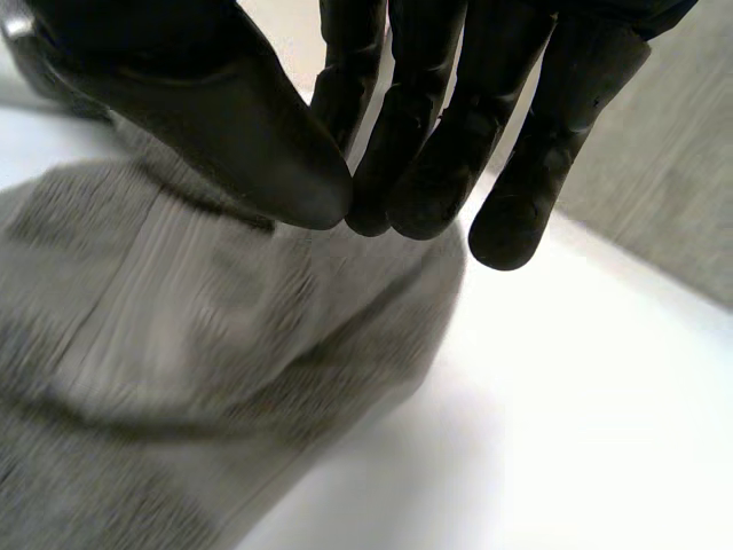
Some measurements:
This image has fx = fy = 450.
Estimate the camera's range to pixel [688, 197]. I'd say 58.2 centimeters.
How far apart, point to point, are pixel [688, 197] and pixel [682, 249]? Around 6.8 centimeters, point to point.
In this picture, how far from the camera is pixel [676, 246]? 59.8 centimeters or so.
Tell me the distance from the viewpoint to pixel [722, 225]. The depth is 56.1 centimeters.
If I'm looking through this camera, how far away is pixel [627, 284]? That's 50.5 centimeters.
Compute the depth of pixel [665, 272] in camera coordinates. Around 60.9 centimeters.
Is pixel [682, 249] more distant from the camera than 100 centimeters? no
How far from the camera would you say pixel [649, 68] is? Approximately 59.8 centimeters.
